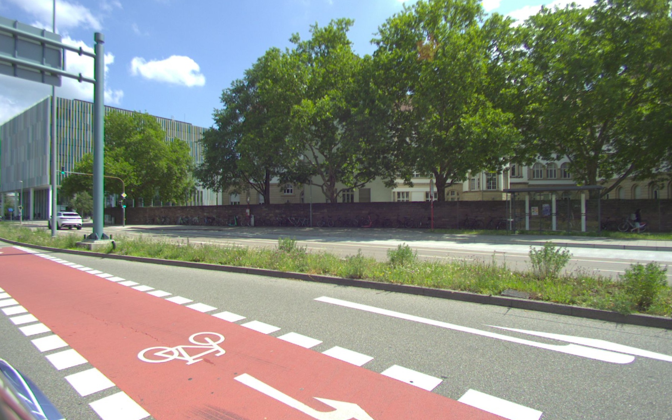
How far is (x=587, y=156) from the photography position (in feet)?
97.7

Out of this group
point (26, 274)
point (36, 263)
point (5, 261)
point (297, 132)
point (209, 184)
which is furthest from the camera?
point (209, 184)

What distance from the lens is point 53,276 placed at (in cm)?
818

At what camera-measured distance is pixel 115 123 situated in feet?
165

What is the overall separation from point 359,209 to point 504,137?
14.1 m

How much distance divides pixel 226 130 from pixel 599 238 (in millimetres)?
30333

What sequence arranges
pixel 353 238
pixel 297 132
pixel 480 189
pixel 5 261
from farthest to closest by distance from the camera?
pixel 480 189
pixel 297 132
pixel 353 238
pixel 5 261

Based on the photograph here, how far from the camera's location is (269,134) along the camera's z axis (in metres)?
30.2

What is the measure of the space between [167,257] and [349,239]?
14.0 meters

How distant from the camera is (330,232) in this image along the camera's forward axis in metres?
27.7

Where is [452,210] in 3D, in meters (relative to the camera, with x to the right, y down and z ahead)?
(9.33, 0.02, 30.27)

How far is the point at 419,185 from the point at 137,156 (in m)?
41.7

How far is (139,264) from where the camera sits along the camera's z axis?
32.3ft

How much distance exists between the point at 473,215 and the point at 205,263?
81.7 ft

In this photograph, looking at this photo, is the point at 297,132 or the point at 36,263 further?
the point at 297,132

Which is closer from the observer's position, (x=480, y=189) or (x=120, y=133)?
(x=120, y=133)

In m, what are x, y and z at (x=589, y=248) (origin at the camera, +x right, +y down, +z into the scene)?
(10.55, 1.57, 15.94)

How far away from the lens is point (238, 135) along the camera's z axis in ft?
114

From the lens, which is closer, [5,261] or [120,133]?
[5,261]

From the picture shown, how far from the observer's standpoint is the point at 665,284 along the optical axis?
488 centimetres

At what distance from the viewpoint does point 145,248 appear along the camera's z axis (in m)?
12.4

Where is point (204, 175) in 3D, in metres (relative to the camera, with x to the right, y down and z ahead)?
(-13.39, -3.46, 37.45)

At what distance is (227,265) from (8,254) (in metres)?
9.88
